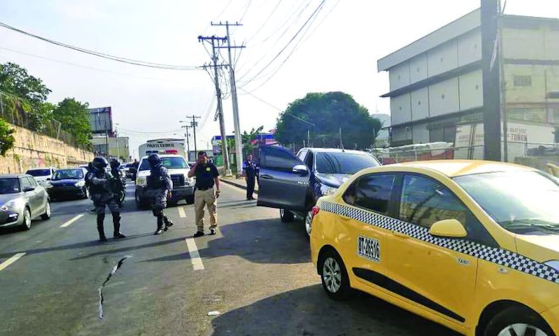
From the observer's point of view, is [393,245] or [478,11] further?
[478,11]

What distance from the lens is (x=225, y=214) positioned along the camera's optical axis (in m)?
13.2

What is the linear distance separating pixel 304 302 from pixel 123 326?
1.95 meters

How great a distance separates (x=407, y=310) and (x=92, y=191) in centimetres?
724

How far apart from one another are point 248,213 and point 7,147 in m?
16.5

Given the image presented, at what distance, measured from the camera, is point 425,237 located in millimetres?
3770

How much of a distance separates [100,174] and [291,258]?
14.8ft

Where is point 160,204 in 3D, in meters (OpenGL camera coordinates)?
(-2.61, -0.80, -10.02)

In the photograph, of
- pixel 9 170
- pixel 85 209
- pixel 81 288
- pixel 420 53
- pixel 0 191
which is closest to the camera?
pixel 81 288

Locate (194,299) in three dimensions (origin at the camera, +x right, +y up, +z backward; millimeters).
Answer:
(-1009, -1567, -5398)

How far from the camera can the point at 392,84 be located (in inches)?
2379

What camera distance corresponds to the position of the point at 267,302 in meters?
5.21

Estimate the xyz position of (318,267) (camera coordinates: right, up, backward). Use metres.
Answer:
(0.47, -1.20, -5.45)

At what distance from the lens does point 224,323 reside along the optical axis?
462 centimetres

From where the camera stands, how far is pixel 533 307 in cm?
281

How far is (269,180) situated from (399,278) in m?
5.87

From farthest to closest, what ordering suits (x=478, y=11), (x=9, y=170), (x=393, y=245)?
(x=478, y=11) → (x=9, y=170) → (x=393, y=245)

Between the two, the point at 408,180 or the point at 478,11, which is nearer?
the point at 408,180

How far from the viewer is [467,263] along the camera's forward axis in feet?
10.9

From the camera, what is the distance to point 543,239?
3059 mm

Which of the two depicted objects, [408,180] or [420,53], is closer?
[408,180]

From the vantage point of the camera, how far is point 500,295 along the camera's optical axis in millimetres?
3041

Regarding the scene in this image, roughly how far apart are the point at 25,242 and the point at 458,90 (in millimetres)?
45329
